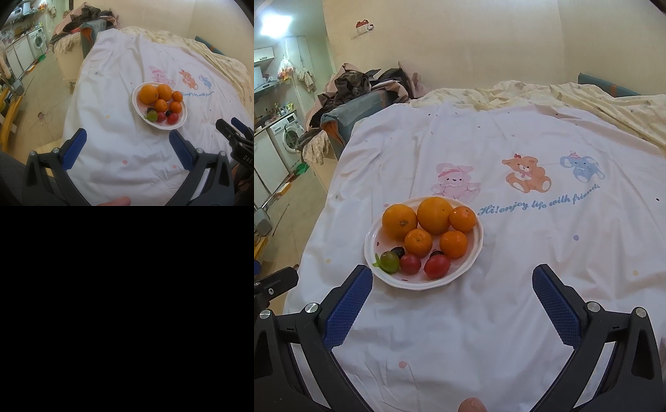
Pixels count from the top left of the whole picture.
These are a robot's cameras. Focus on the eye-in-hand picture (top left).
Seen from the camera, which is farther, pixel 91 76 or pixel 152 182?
pixel 91 76

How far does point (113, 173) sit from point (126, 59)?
1.528 ft

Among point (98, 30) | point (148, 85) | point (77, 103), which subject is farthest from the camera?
point (98, 30)

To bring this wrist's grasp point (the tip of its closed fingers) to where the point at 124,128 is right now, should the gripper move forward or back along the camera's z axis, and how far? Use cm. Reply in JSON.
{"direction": "forward", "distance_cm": 11.3}

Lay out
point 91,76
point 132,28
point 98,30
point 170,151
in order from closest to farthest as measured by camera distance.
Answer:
point 170,151 < point 91,76 < point 98,30 < point 132,28

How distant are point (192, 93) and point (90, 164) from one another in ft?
1.50

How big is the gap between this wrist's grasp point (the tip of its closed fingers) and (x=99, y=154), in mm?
115

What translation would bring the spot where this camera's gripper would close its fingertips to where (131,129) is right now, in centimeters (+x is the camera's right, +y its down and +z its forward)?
(0.9, 3.6, 11.7)

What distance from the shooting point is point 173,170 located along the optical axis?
0.17m

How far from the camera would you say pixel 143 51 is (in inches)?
21.20

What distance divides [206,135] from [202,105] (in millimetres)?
141

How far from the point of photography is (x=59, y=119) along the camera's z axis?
2.402 ft

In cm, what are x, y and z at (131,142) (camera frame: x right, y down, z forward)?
(1.1, 10.0, 22.8)

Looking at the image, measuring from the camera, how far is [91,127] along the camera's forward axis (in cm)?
22.3

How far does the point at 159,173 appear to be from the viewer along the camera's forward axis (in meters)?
0.17

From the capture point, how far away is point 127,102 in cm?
29.6

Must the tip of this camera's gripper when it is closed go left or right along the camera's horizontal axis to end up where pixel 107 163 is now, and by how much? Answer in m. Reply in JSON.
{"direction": "left", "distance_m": 0.042}

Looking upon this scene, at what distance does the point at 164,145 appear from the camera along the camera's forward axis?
23.1 cm

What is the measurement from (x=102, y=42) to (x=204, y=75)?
67.8 cm

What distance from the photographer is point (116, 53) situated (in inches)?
19.67

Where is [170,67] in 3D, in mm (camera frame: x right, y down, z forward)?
(234, -187, 478)

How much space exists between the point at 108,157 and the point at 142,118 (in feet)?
0.43

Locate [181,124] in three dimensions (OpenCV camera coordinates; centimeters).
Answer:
(16.1, 6.8, 25.6)

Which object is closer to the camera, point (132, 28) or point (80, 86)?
point (80, 86)

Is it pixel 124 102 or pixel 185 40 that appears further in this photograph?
pixel 185 40

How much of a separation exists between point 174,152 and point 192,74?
1.537ft

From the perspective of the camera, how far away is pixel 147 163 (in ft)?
0.63
